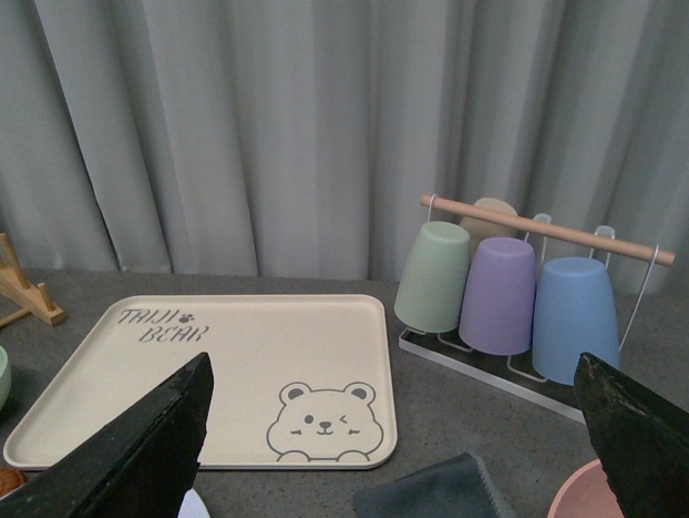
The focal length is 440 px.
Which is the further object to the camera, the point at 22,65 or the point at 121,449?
the point at 22,65

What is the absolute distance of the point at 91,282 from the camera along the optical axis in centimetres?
69.3

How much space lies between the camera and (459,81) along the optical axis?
21.92 inches

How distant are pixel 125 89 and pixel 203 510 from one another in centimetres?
51.2

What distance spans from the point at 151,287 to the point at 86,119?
251 millimetres

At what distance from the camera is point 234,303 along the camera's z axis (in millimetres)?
632

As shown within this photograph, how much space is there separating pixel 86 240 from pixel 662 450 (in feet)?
2.527

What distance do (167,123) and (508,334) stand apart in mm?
482

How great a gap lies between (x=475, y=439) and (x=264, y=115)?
458mm

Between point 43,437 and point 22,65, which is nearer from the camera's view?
point 43,437

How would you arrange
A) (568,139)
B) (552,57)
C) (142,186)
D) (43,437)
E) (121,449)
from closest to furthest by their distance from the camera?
(121,449) → (43,437) → (552,57) → (568,139) → (142,186)

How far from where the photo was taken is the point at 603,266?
39.6 cm

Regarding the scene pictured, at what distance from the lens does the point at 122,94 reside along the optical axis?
57.3 cm

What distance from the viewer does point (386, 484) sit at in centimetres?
37.1

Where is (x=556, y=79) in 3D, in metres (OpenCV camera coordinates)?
(0.275, -0.233, 0.568)

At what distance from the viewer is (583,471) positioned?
286mm

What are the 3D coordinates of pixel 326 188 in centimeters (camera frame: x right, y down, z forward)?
(-2.5, -9.8, 61.4)

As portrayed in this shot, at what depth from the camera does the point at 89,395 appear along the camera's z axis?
0.485m

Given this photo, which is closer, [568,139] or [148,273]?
[568,139]

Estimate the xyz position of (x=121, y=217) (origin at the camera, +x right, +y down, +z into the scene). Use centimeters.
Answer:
(-33.1, -6.1, 65.4)

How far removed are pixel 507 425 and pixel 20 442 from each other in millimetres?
482

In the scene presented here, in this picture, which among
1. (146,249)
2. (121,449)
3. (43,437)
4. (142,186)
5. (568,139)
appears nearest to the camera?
(121,449)

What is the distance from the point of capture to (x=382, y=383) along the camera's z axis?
1.602 feet
